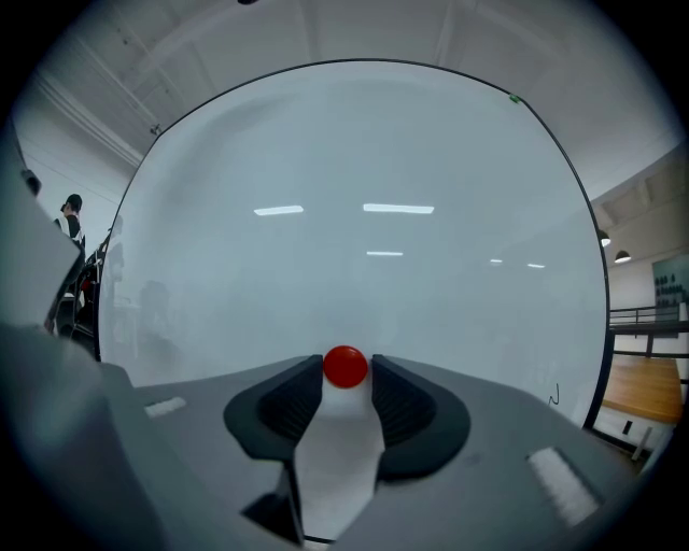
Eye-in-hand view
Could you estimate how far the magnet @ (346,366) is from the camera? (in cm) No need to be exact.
10 cm

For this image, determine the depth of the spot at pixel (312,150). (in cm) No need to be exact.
14 cm

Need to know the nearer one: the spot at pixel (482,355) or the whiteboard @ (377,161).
The spot at pixel (482,355)

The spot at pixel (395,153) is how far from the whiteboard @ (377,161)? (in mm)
23 mm

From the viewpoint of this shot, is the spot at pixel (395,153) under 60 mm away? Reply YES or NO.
NO

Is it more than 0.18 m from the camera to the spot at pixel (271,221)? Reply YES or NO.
NO

